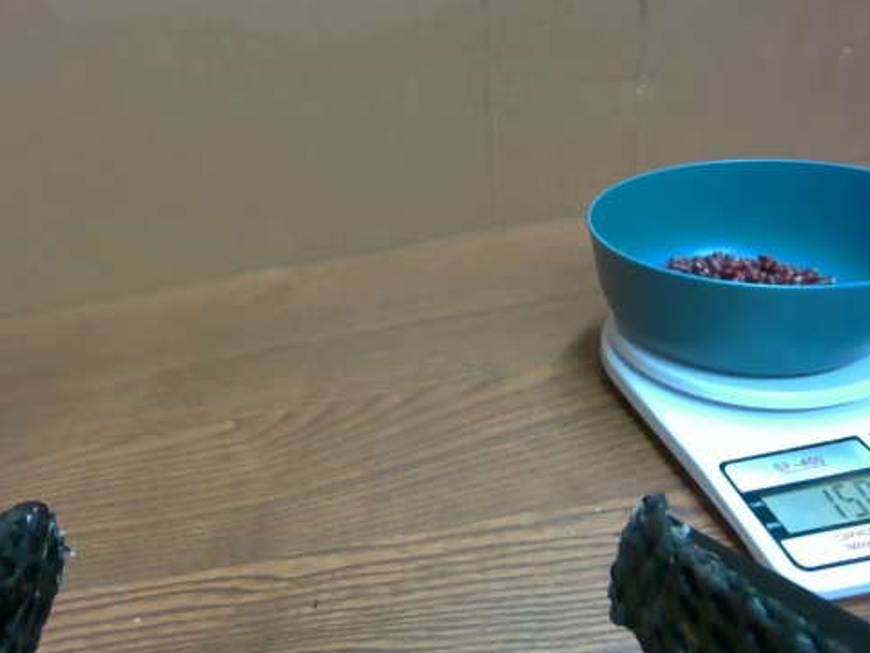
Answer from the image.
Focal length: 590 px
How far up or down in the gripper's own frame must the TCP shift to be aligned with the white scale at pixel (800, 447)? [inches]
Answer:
Move 3.9in down.
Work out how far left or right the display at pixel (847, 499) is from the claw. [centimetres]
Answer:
Close to 21.5cm to the right.
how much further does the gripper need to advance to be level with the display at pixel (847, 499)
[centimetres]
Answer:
About 12.3cm, forward only.
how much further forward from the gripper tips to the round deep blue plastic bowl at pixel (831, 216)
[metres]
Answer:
It's 0.268m.
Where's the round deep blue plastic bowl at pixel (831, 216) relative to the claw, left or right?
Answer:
From what I can see, right.
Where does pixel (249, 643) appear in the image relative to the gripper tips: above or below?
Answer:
In the image, pixel (249, 643) is below the gripper tips.
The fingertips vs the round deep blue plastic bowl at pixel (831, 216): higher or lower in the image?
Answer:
In the image, the fingertips appear lower than the round deep blue plastic bowl at pixel (831, 216).
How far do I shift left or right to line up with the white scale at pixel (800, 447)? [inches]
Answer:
It comes to 8.3in to the right.
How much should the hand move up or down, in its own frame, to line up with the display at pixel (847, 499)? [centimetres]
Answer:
Go 10.4cm down.
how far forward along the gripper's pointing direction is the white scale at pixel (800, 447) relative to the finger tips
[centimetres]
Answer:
About 15.0cm, forward only.
